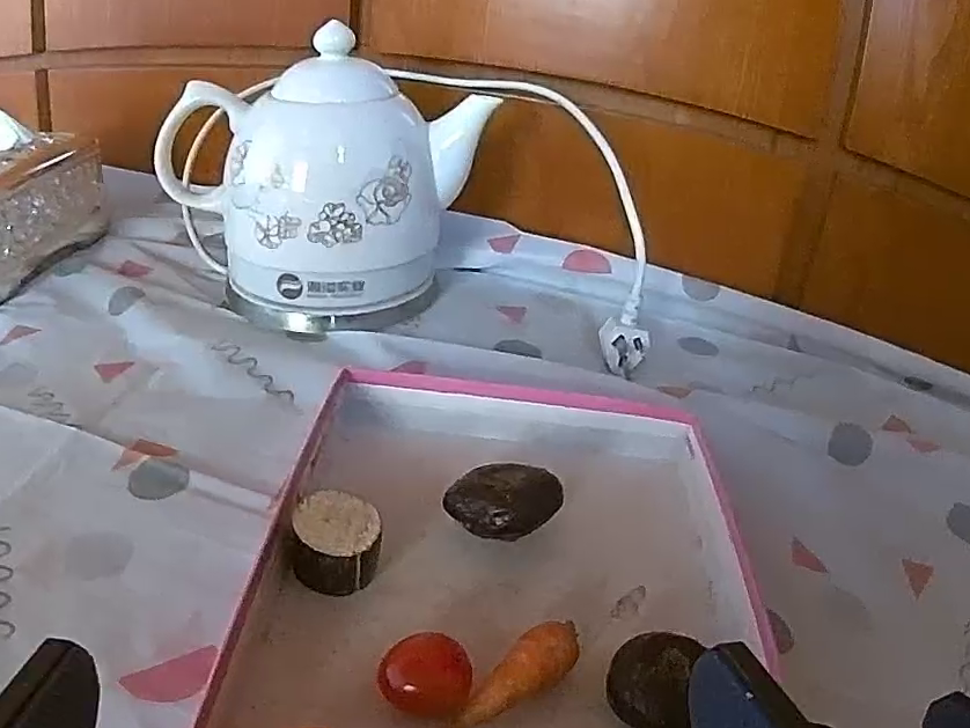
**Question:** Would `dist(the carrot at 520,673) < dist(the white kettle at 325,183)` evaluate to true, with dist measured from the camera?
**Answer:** yes

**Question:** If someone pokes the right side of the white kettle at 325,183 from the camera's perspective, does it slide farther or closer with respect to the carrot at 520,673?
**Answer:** farther

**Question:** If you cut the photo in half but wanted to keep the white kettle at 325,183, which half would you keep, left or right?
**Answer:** left

